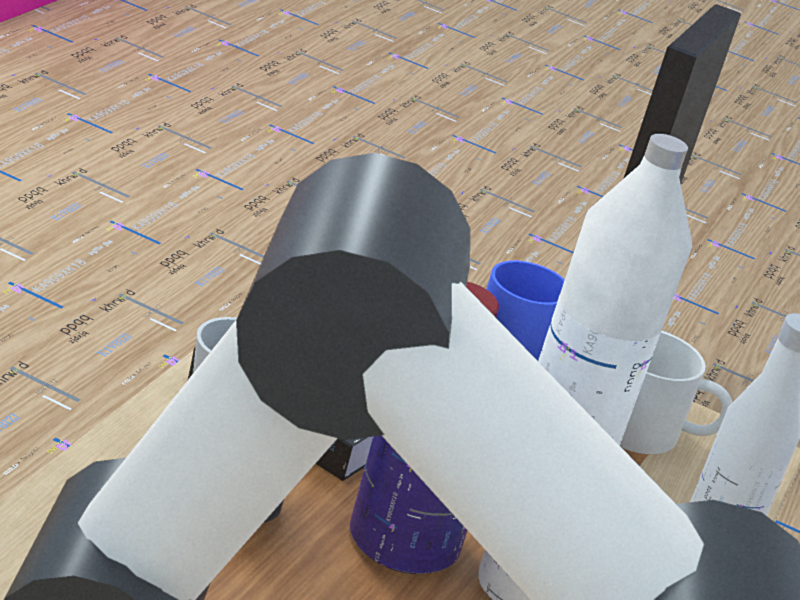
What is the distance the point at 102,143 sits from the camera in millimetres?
3387

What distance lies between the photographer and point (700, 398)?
3067 millimetres

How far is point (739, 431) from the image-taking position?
129.2 centimetres

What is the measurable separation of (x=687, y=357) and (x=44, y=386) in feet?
4.55

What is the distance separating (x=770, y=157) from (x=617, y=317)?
2.95 m

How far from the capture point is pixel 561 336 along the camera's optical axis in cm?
136.0

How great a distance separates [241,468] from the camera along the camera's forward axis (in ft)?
2.82

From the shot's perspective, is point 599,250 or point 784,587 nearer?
point 784,587

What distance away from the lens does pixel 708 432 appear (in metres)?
1.50

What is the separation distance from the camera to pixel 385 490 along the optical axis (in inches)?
48.72

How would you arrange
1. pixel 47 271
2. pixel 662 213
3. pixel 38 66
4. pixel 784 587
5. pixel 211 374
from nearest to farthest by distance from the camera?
pixel 784 587 < pixel 211 374 < pixel 662 213 < pixel 47 271 < pixel 38 66

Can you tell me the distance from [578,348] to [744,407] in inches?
5.59

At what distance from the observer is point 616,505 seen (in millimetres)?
757

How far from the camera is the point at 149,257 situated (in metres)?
3.04

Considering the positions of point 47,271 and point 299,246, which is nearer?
point 299,246

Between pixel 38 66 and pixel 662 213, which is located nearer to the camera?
pixel 662 213

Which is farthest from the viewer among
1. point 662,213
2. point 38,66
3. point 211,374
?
point 38,66

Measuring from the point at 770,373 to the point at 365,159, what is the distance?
0.53 meters

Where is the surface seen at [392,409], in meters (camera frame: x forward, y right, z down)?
(0.795, -0.004, 0.052)

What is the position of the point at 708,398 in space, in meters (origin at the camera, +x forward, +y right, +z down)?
(3.074, 0.568, 0.182)

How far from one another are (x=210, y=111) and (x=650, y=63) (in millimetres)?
1440

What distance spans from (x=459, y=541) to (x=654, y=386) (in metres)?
0.28

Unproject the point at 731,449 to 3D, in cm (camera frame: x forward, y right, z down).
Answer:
(130.1, 25.9, 11.7)
